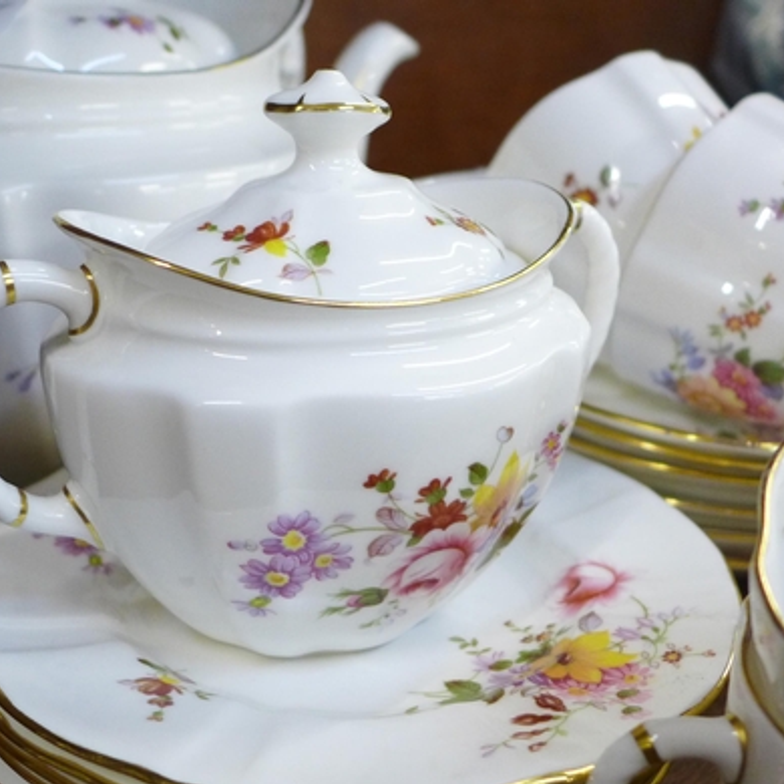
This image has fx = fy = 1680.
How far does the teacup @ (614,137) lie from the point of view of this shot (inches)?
~16.8 inches

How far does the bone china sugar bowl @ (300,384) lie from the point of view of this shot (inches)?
~12.2 inches

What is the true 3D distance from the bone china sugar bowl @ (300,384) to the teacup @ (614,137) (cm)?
~15.6 centimetres

